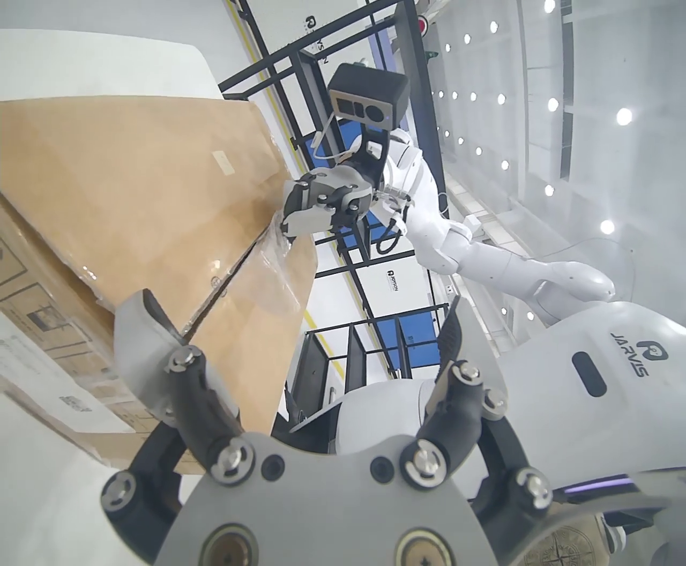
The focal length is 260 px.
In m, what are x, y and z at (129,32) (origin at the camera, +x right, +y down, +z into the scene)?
(-0.915, -1.173, 1.043)

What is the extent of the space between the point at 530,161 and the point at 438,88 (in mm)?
2242

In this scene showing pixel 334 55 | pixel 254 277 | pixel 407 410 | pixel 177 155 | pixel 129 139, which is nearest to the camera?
pixel 129 139

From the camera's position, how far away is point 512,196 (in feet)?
14.408

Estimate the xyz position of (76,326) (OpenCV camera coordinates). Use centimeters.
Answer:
(-11.1, 1.7, 10.7)

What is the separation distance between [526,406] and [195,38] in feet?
7.872

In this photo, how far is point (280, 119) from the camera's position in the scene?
264.5 centimetres

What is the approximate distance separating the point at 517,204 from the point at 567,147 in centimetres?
106.5

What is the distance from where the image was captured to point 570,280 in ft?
1.546

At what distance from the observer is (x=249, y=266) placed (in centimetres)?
21.0

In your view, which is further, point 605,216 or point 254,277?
point 605,216

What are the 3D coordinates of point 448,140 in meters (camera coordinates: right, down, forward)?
(2.515, -3.081, 5.234)

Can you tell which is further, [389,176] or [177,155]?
[389,176]

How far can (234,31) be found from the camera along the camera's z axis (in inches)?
78.53

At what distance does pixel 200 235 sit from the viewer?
0.530ft

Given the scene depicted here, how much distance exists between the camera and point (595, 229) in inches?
122.46

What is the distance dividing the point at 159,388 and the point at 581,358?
0.503 meters

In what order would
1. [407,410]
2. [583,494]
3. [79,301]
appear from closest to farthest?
[79,301] < [583,494] < [407,410]

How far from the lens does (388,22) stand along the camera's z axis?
83.9cm

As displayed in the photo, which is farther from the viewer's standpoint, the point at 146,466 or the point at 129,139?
the point at 129,139

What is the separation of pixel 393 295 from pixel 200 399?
3858 millimetres

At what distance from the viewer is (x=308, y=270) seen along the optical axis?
14.26 inches

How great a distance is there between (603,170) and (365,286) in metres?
3.514
